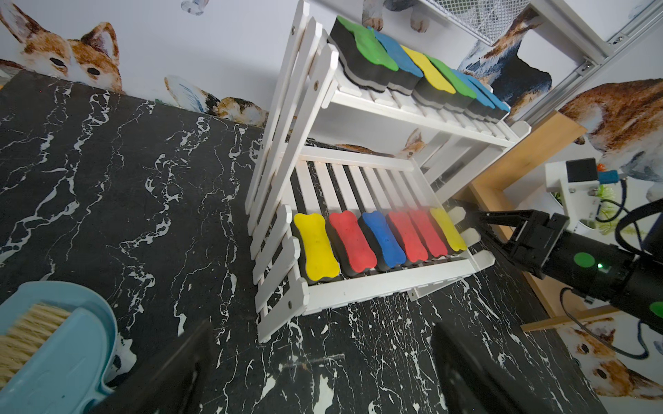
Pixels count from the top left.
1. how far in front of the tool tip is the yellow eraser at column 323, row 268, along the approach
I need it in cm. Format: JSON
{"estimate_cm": 11.7}
